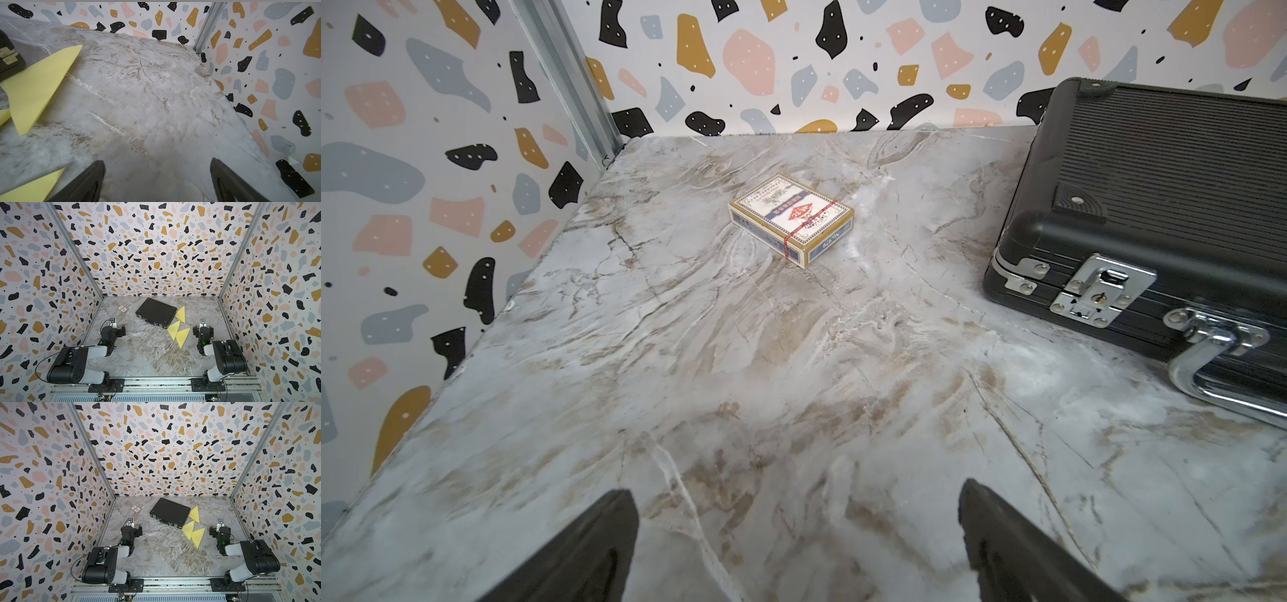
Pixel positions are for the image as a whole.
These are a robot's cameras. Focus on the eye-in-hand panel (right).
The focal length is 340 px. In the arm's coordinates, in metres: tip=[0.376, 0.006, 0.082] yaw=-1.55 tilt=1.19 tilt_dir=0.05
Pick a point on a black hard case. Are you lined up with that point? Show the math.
Black hard case: pixel (1157, 208)
Going straight down, the gripper lands at: (808, 546)
Offset right in the picture ≈ 0.183 m
Offset up in the picture ≈ 0.125 m
Picture right, in the arm's axes = (cos(yaw), sin(yaw)) = (cos(-1.55), sin(-1.55)) = (0.021, -1.000)
Picture up, in the arm's axes = (-sin(yaw), cos(yaw)) = (1.000, 0.021)
Move = offset right * picture right + offset up * picture up = 0.183 * (0.021, -1.000) + 0.125 * (1.000, 0.021) = (0.129, -0.180) m
Target = tip + move = (0.376, 0.006) + (0.129, -0.180) = (0.505, -0.174) m
Length of the move = sqrt(0.129^2 + (-0.180)^2) = 0.221 m
Lined up (within 0.02 m)? 0.221 >= 0.02, so no
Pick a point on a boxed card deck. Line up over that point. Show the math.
Boxed card deck: pixel (792, 218)
Going straight down, the gripper lands at: (808, 546)
Offset right in the picture ≈ -0.007 m
Offset up in the picture ≈ 0.194 m
Picture right, in the arm's axes = (cos(yaw), sin(yaw)) = (cos(-1.55), sin(-1.55)) = (0.021, -1.000)
Picture up, in the arm's axes = (-sin(yaw), cos(yaw)) = (1.000, 0.021)
Move = offset right * picture right + offset up * picture up = -0.007 * (0.021, -1.000) + 0.194 * (1.000, 0.021) = (0.194, 0.011) m
Target = tip + move = (0.376, 0.006) + (0.194, 0.011) = (0.570, 0.017) m
Length of the move = sqrt(0.194^2 + 0.011^2) = 0.194 m
Lined up before the move (within 0.02 m)? 0.194 >= 0.02, so no
